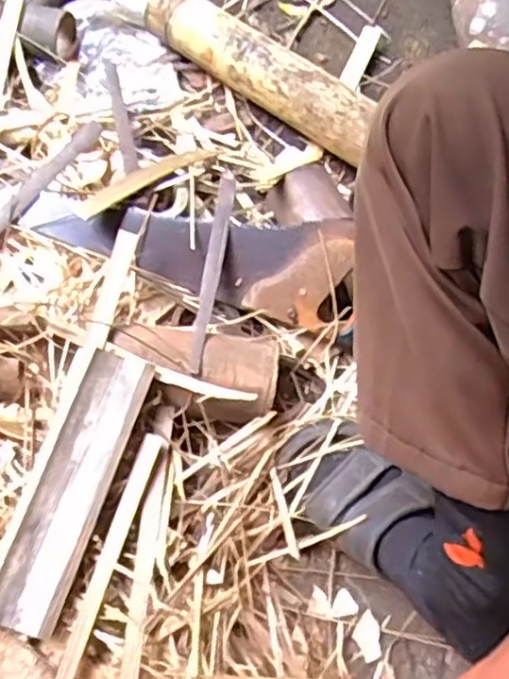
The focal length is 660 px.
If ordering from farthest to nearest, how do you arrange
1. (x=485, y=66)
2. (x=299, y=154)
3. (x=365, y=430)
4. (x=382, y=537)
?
(x=299, y=154), (x=382, y=537), (x=365, y=430), (x=485, y=66)

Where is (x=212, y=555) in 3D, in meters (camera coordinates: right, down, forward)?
(-0.036, 0.186, 0.585)

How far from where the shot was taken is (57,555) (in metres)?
0.546

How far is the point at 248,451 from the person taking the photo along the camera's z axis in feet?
2.075

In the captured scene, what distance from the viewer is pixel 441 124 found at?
0.350m

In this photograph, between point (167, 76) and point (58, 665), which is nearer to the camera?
point (58, 665)

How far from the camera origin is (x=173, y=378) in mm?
606

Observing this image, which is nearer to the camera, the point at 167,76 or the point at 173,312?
the point at 173,312

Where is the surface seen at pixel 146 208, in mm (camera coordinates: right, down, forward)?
(-116, -141, 695)

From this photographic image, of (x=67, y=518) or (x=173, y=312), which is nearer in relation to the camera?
(x=67, y=518)

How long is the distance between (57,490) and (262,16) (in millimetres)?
709

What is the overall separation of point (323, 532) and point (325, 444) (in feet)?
0.256

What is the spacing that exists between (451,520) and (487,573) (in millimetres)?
45

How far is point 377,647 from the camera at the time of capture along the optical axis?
603 millimetres

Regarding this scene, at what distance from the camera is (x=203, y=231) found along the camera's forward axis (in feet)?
2.250

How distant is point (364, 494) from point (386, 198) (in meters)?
0.309

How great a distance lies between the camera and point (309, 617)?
0.613 meters

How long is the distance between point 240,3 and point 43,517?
0.738 m

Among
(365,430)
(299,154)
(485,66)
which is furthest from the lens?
(299,154)

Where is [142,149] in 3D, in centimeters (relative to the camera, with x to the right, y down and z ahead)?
(-13.5, -22.8, 77.3)

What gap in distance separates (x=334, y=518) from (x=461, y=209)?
338mm

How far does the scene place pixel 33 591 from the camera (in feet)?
1.764

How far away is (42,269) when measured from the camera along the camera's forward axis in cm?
69.2
